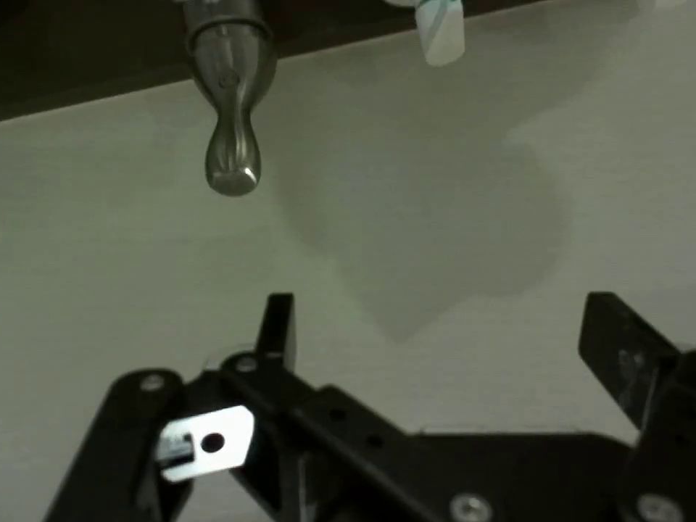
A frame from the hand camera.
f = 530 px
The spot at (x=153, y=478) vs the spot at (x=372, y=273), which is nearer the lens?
The spot at (x=153, y=478) sits closer.

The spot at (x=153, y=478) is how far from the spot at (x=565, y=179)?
Around 38.7cm.

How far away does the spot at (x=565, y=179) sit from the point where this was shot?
Its depth is about 40.6cm.

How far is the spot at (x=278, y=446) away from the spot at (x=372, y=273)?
Around 32.3cm, point to point.

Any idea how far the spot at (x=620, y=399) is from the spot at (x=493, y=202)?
Around 28.5cm.

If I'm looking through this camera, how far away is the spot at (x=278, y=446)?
9.7cm or so.

